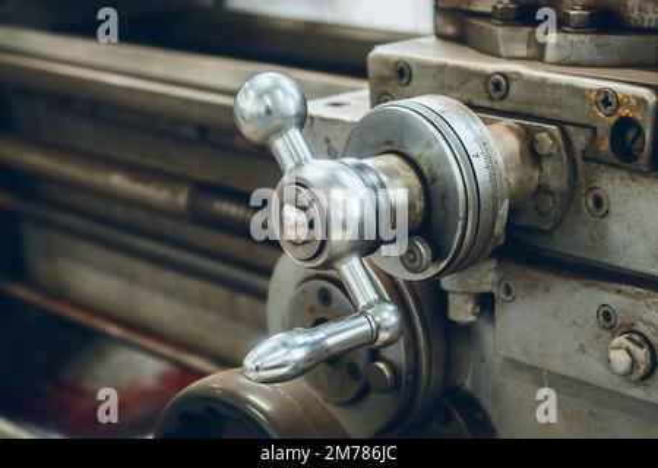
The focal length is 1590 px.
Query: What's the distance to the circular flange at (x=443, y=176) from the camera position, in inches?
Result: About 31.8 in.
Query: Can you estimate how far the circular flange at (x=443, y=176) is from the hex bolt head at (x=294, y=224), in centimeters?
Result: About 8.6 cm.
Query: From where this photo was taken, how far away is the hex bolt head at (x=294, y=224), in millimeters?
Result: About 773 mm.
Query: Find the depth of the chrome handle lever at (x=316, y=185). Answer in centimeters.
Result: About 76.8 cm.
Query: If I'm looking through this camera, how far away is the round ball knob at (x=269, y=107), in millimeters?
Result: About 823 mm.
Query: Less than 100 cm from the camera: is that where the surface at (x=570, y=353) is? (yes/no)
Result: Yes.
